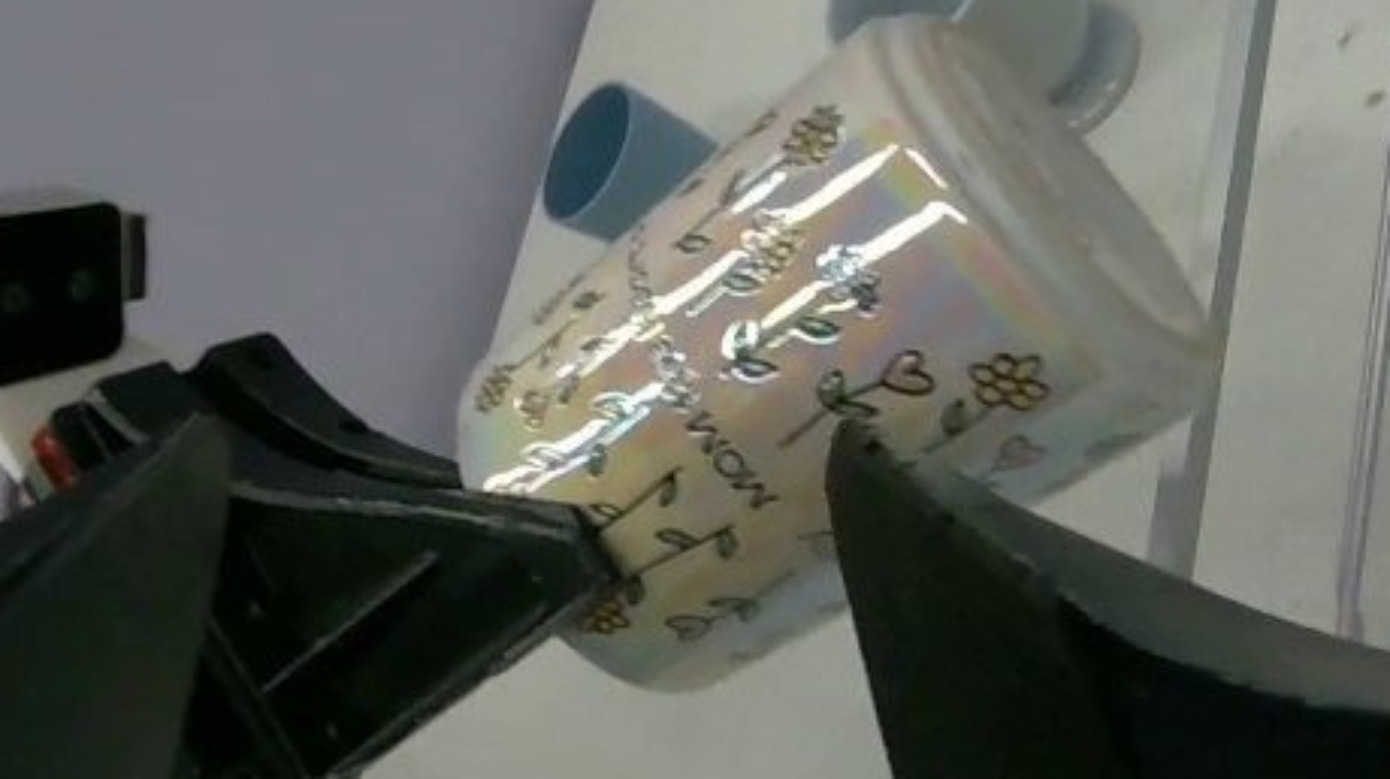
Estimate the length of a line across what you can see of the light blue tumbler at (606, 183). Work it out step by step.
Real span ~ 7.3 cm
Opposite edges: (575, 231), (659, 105)
Apparent span = sqrt((659 - 575)**2 + (231 - 105)**2) = 151 px
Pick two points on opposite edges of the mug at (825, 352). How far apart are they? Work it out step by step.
Real span ~ 10.6 cm
Opposite edges: (588, 509), (1105, 168)
Apparent span = sqrt((1105 - 588)**2 + (509 - 168)**2) = 619 px
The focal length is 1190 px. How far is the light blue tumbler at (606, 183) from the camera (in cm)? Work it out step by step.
Distance = focal length * real span / apparent span = 1190 * 7.3 / 151 = 57.5 cm
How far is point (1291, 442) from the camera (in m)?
0.357
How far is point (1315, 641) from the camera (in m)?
0.077
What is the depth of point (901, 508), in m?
0.119
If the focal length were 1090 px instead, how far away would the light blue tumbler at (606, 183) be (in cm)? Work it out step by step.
Distance = focal length * real span / apparent span = 1090 * 7.3 / 151 = 52.7 cm
